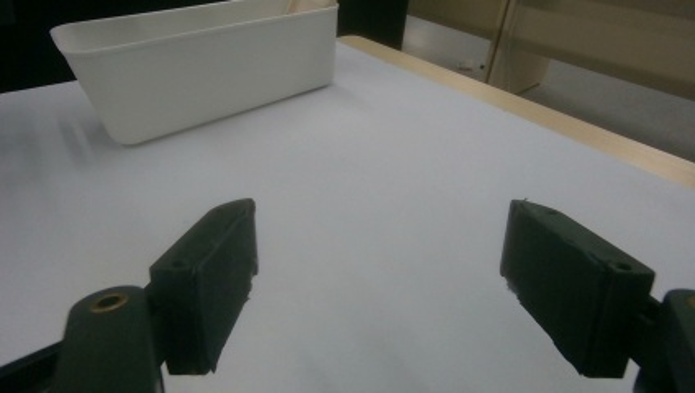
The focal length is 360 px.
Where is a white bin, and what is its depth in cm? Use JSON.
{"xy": [179, 67], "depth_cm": 33.0}
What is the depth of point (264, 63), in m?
0.379
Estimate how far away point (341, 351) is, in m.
0.197
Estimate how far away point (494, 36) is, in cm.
166.8
